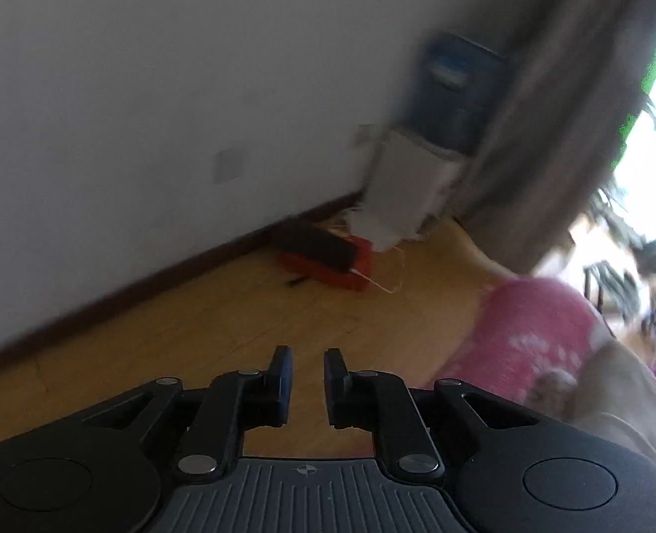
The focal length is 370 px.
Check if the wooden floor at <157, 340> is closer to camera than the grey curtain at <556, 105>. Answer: Yes.
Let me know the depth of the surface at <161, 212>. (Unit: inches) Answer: 29.0 inches.
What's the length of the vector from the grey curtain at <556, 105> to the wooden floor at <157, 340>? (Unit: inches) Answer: 54.4 inches.
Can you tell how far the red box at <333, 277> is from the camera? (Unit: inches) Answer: 41.2 inches.
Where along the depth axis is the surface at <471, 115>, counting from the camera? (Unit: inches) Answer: 44.5 inches.
